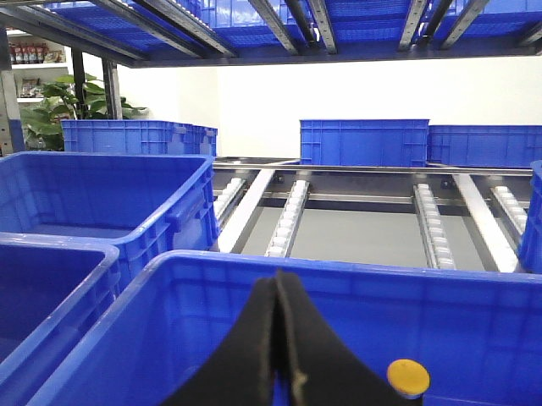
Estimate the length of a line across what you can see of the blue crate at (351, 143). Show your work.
Actual size ~ 41.9 cm
Edges: (301, 142), (426, 142)
Size in pixels = 426 - 301 = 125 px
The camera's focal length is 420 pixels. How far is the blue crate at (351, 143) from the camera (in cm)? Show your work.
Depth = focal length * actual size / size in pixels = 420 * 41.9 / 125 = 140.8 cm
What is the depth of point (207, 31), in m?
1.701
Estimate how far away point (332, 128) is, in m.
1.463
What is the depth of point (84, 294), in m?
0.409
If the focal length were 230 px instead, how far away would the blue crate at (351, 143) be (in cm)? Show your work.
Depth = focal length * actual size / size in pixels = 230 * 41.9 / 125 = 77.1 cm
